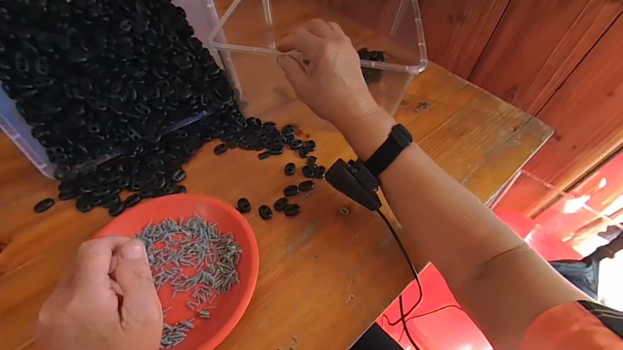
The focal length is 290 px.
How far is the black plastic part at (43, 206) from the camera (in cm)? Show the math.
Opposite edges: (34, 211), (54, 199)
Real span ≈ 3.1 cm
Apparent span = √((54 − 34)² + (211 − 199)²) = 23 px
Depth = focal length × real span ÷ apparent span = 290 × 3.1 ÷ 23 = 39.1 cm
